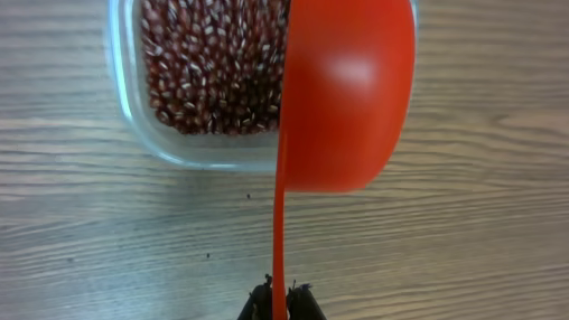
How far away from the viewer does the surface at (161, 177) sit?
10.3 inches

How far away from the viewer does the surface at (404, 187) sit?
12.3 inches

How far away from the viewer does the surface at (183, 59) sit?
8.0 inches

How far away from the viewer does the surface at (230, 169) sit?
10.7 inches

